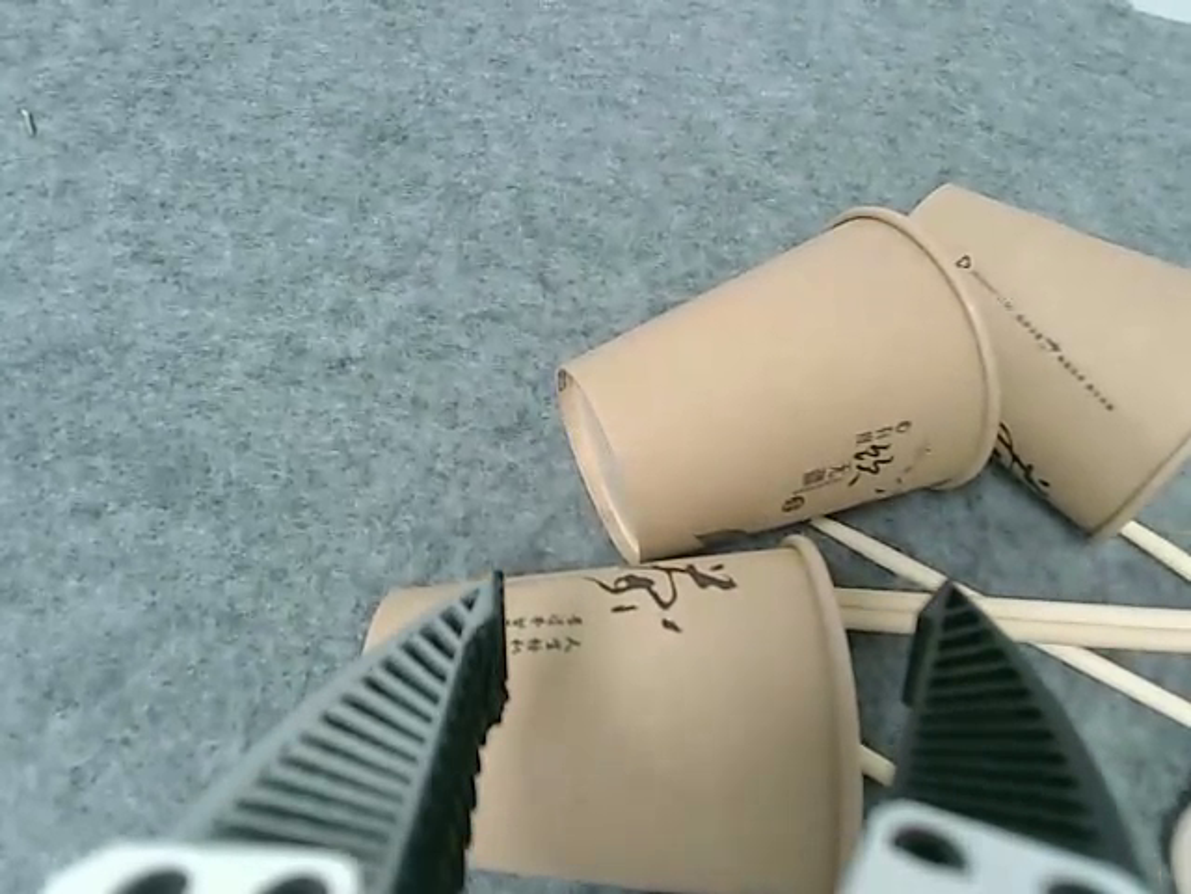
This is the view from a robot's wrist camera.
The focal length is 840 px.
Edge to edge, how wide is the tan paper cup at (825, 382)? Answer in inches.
Around 2.2 inches.
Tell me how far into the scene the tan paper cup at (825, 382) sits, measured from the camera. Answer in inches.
Around 7.0 inches.
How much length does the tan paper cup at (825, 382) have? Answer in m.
Around 0.096 metres.
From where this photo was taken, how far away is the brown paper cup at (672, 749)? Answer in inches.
Around 5.4 inches.
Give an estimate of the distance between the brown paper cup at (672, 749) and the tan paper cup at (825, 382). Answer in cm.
Around 8.3 centimetres.
